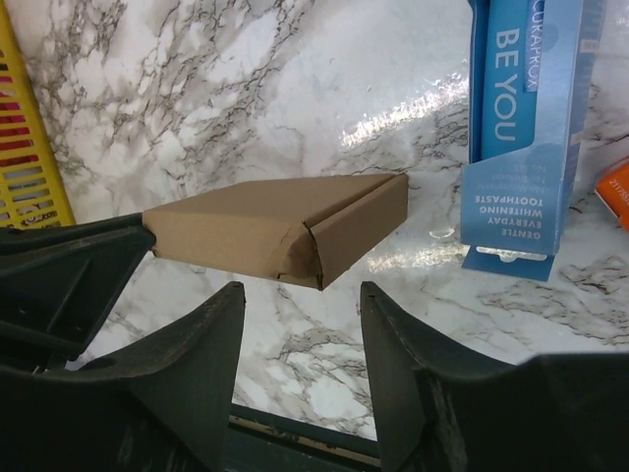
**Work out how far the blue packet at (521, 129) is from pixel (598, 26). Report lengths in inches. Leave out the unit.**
1.5

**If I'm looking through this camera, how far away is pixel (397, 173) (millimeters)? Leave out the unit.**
210

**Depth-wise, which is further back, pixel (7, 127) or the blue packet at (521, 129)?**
pixel (7, 127)

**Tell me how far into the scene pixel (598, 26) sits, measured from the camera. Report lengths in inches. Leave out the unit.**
5.1

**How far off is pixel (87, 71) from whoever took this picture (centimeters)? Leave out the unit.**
37.5

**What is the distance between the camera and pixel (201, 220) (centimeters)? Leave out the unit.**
19.0

